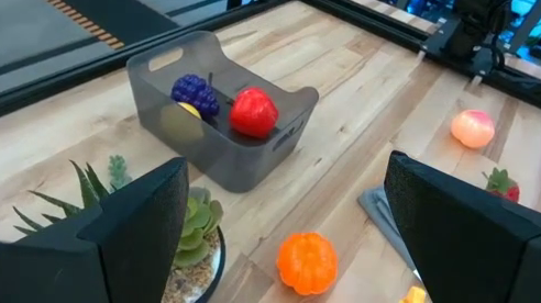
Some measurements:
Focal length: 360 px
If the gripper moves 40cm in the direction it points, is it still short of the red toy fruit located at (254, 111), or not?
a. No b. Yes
a
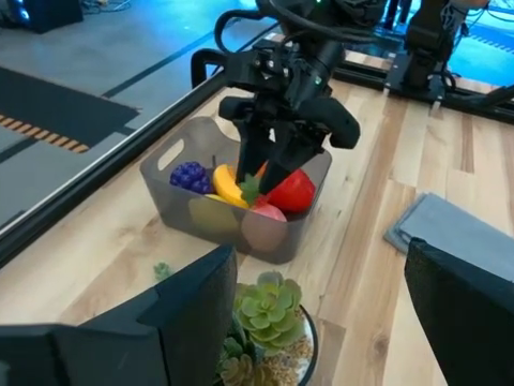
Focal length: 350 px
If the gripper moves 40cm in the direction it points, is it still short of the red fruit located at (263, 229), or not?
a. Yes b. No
b
